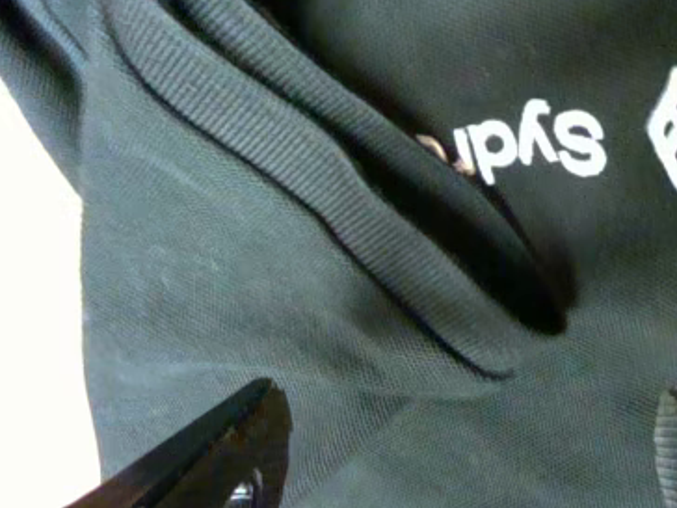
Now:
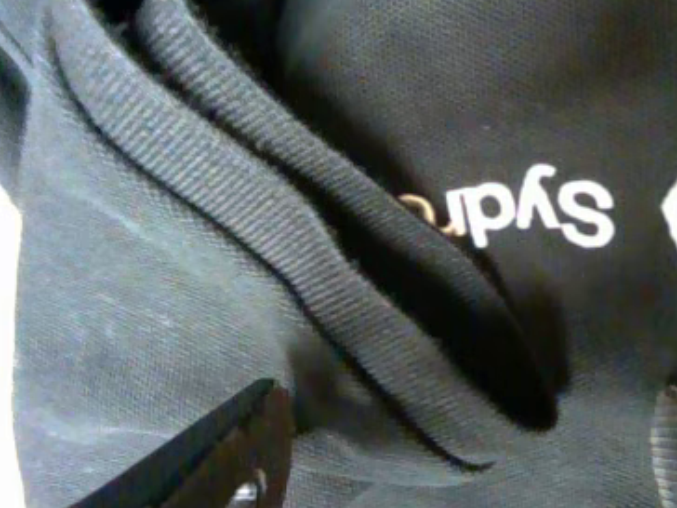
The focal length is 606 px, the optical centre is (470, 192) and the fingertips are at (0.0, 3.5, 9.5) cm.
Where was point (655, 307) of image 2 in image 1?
[647, 224]
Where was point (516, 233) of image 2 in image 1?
[520, 168]
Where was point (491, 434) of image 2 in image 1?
[510, 343]
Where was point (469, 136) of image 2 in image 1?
[471, 79]
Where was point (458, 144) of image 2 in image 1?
[461, 86]
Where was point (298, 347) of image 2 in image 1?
[333, 276]
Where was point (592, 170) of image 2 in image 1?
[582, 103]
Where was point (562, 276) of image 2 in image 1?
[564, 202]
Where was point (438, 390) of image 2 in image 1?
[459, 305]
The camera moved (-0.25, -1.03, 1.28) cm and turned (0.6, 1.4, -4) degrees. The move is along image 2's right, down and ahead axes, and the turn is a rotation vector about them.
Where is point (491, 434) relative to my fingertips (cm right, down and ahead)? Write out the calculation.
In image 1: (510, 343)
Lens distortion: small
Corrected for the turn = (510, 343) rotated by (-0.6, -1.4, 4) degrees = (484, 351)
Parallax in y = 351 − 434 = -83 px
Pixels from centre = 351 − 192 = 159 px
Depth = (focal length × move down − pixels from centre × move ahead) / parallax = (606 × (-1.03) − 159 × 1.28) / (-83) = (-624.18 − 203.52) / (-83) = -827.7 / (-83) = 10.0 cm
Right of the camera = (x − centre x) × depth / focal length = (491 − 470) × 10.0 / 606 = 0.3 cm
Down from the camera = (y − centre y) × depth / focal length = (434 − 192) × 10.0 / 606 = 4.0 cm
From the fingertips = (right, down, depth) − fingertips = (0.3, 4.0, 10.0) − (0.0, 3.5, 9.5) = (0.3, 0.5, 0.5) cm
Between the fingers? yes
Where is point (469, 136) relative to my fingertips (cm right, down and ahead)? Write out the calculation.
In image 1: (471, 79)
Lens distortion: small
Corrected for the turn = (471, 79) rotated by (-0.6, -1.4, 4) degrees = (464, 85)
Parallax in y = 85 − 136 = -51 px
Pixels from centre = 85 − 192 = -107 px
Depth = (focal length × move down − pixels from centre × move ahead) / parallax = (606 × (-1.03) − (-107) × 1.28) / (-51) = (-624.18 − (-136.96)) / (-51) = -487.22 / (-51) = 9.6 cm
Right of the camera = (x − centre x) × depth / focal length = (469 − 470) × 9.6 / 606 = 0.0 cm
Down from the camera = (y − centre y) × depth / focal length = (136 − 192) × 9.6 / 606 = -0.9 cm
From the fingertips = (right, down, depth) − fingertips = (0.0, -0.9, 9.6) − (0.0, 3.5, 9.5) = (0.0, -4.4, 0.1) cm
Between the fingers? no
